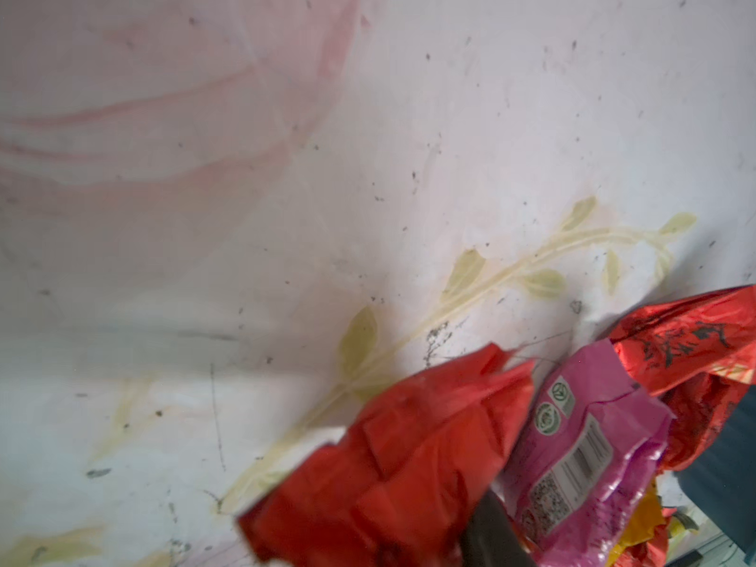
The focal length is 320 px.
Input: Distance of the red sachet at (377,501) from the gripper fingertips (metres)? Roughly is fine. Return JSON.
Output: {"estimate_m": 0.03}
